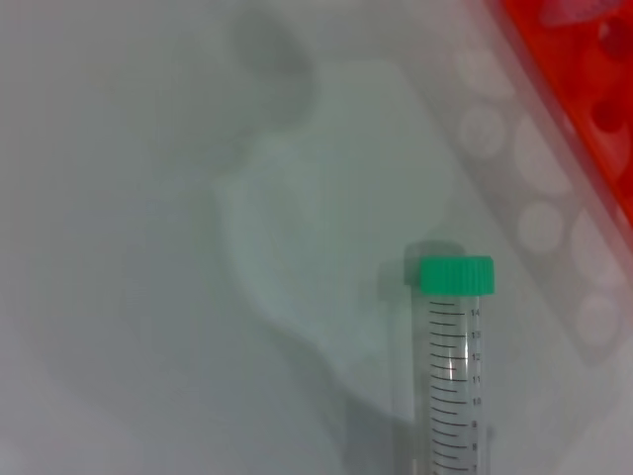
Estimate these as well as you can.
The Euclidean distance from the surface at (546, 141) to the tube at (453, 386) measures 0.085 m.
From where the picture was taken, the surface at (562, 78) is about 0.189 m away.
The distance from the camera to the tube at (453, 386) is 0.185 m.
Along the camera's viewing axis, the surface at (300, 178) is 0.177 m out.
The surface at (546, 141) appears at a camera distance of 0.198 m.
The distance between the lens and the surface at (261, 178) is 0.174 m.
